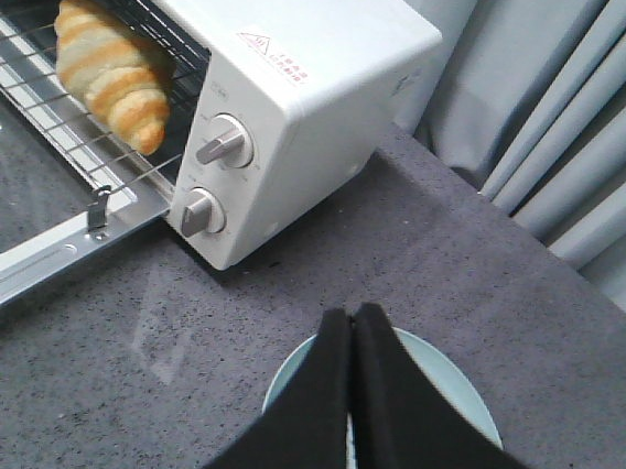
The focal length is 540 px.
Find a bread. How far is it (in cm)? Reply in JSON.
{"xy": [116, 69], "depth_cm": 38.4}
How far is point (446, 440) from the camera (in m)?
0.07
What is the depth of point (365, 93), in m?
0.38
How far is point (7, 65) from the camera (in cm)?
44.5
